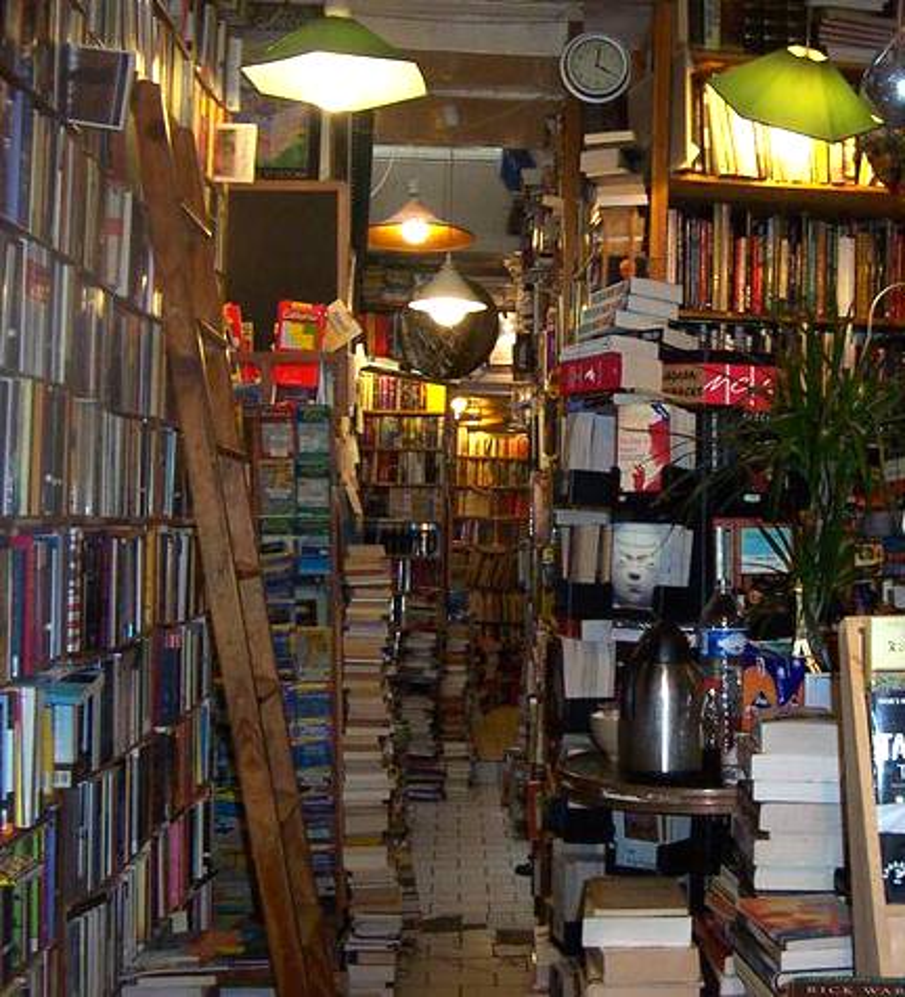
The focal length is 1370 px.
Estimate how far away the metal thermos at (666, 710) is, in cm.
268.4
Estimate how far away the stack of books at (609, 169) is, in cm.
422.3
